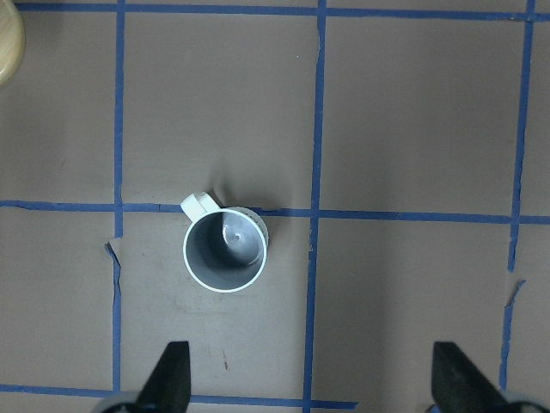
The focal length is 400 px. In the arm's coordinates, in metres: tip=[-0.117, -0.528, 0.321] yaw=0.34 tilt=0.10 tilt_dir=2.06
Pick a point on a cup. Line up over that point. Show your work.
Cup: at (226, 240)
Spot straight below the gripper: (294, 251)
Offset right in the picture ≈ -0.082 m
Offset up in the picture ≈ 0.015 m
Picture right, in the arm's axes = (cos(yaw), sin(yaw)) = (cos(0.34), sin(0.34)) = (0.943, 0.333)
Picture up, in the arm's axes = (-sin(yaw), cos(yaw)) = (-0.333, 0.943)
Move = offset right · picture right + offset up · picture up = -0.082 · (0.943, 0.333) + 0.015 · (-0.333, 0.943) = (-0.082, -0.013) m
New position = tip + move = (-0.117, -0.528) + (-0.082, -0.013) = (-0.199, -0.541) m
Length of the move = √((-0.082)² + (-0.013)²) = 0.083 m
Lined up before the move (within 0.02 m)? 0.083 ≥ 0.02, so no
